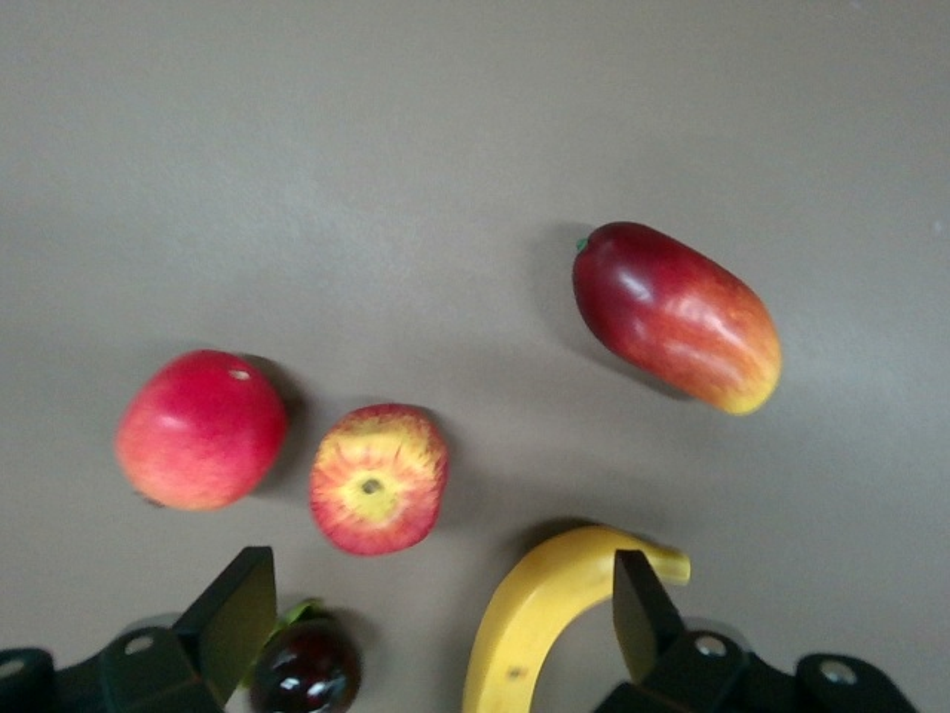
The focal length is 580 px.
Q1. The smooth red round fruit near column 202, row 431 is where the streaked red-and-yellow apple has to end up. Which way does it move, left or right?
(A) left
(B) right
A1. (A) left

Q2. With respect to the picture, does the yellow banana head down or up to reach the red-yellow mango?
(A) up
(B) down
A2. (A) up

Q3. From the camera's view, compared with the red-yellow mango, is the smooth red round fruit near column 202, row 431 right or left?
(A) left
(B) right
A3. (A) left

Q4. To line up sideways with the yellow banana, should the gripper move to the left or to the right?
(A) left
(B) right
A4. (B) right

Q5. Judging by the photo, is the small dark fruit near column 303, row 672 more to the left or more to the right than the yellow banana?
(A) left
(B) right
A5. (A) left

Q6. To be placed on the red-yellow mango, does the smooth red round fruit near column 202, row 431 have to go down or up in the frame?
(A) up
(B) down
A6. (A) up

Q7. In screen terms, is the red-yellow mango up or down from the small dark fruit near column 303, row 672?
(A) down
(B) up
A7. (B) up

